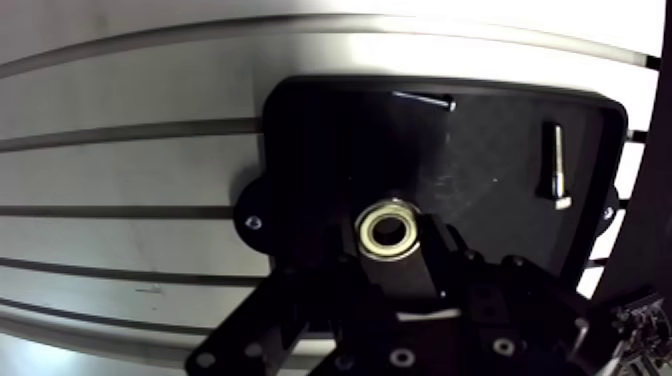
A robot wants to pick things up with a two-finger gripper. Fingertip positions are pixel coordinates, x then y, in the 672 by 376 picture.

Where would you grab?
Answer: [[515, 204], [583, 143]]

